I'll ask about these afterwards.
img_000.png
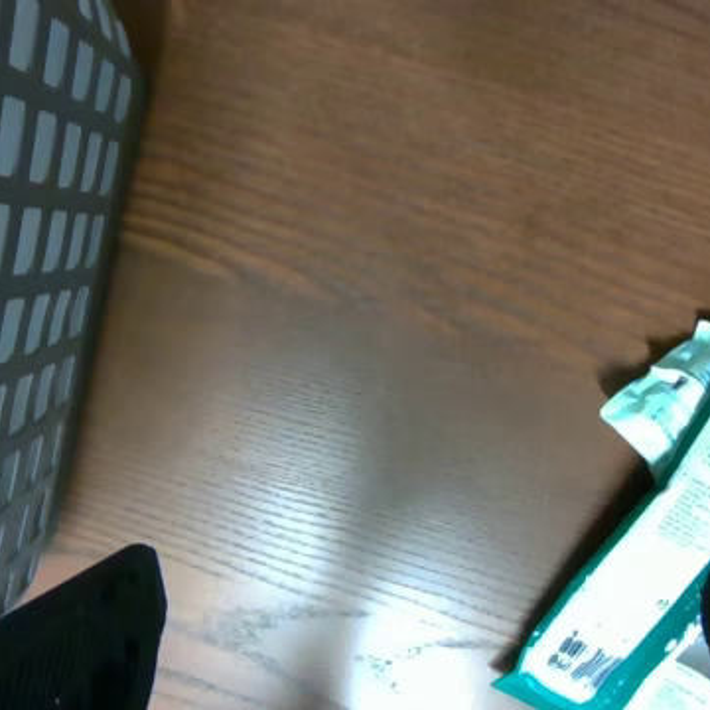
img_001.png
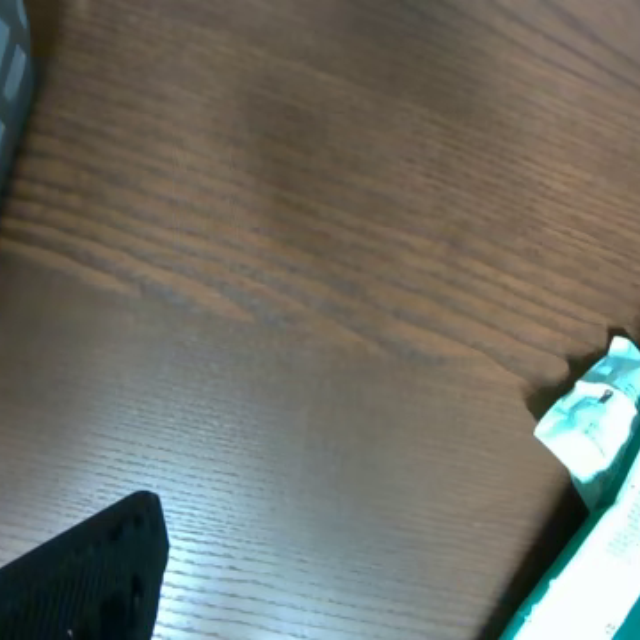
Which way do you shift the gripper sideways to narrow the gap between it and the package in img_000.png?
right

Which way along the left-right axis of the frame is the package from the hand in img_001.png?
right

